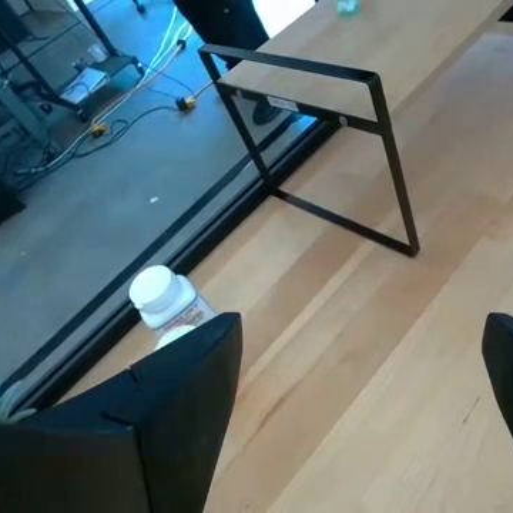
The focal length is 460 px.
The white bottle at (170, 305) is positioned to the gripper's left.
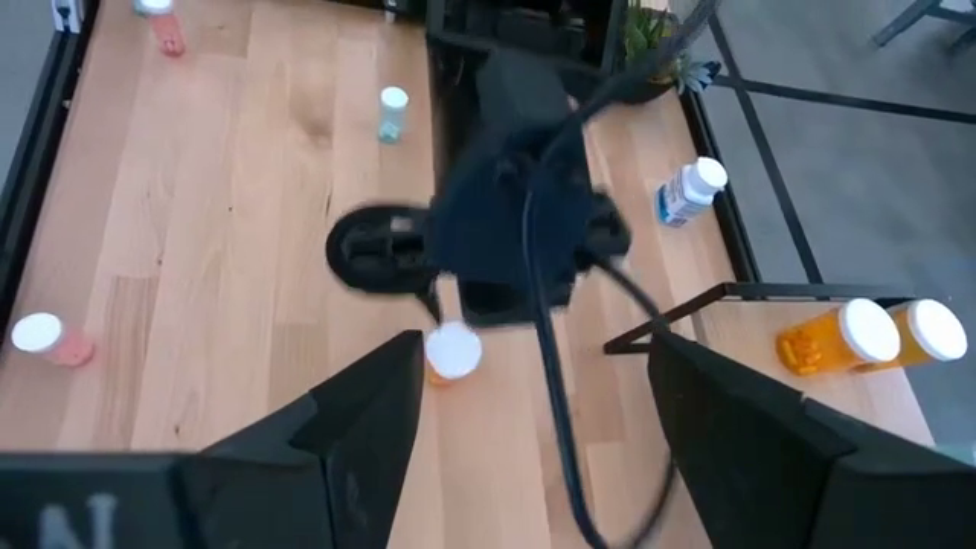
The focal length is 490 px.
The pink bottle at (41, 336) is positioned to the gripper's left.
